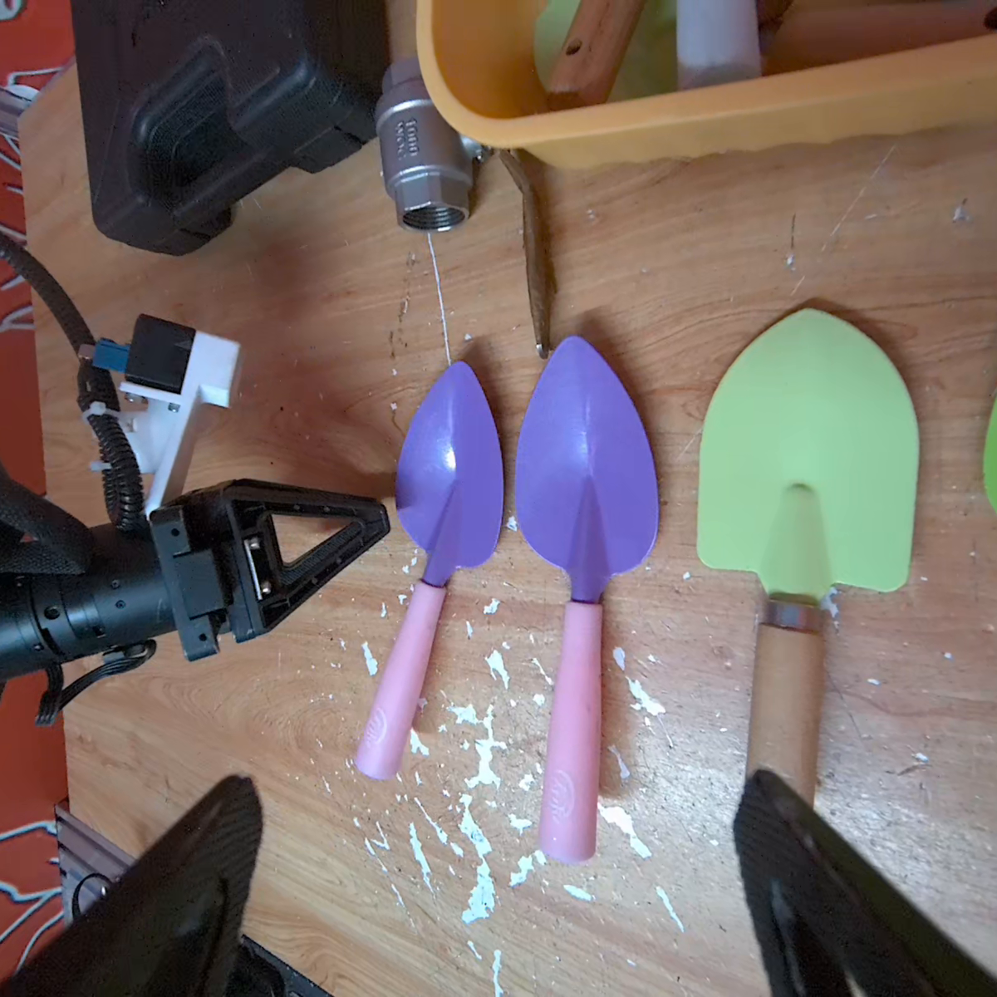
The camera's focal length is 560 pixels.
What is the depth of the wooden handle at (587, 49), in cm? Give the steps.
Actual size ≈ 2.3 cm
Edges: (564, 40), (621, 63)
Size in the image = √((621 − 564)² + (63 − 40)²) = 61 px
Distance from the camera = focal length × actual size / size in the image = 560 × 2.3 / 61 = 21.1 cm
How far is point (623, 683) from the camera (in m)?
0.26
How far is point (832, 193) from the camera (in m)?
0.21
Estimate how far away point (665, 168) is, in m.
0.24
